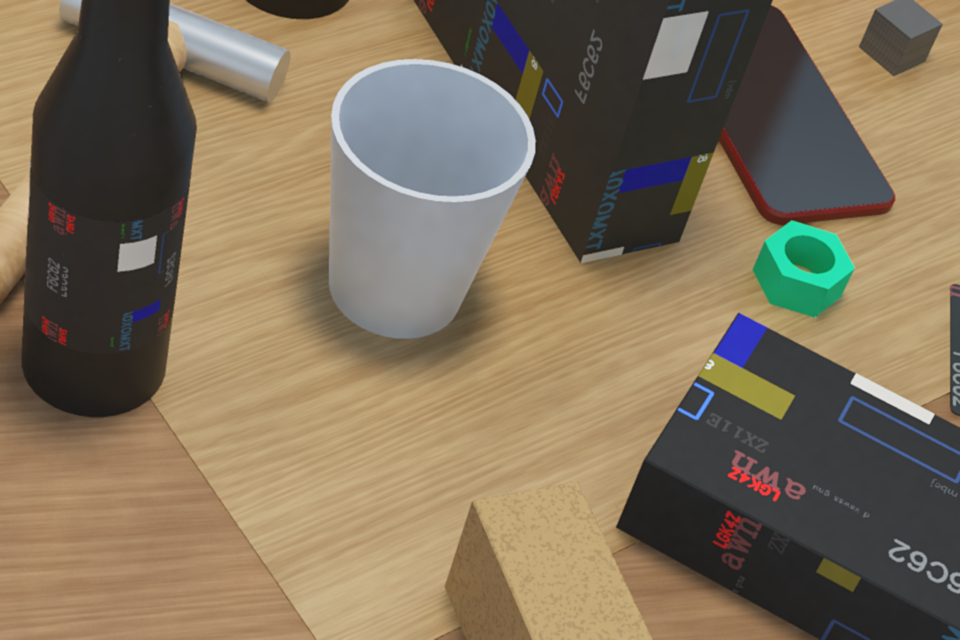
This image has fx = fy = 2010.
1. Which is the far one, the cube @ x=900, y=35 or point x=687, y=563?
The cube @ x=900, y=35.
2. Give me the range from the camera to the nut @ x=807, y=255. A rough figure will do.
96 cm.
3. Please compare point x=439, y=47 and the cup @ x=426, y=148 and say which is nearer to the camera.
The cup @ x=426, y=148.
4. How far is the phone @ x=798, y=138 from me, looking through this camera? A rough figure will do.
102 cm.
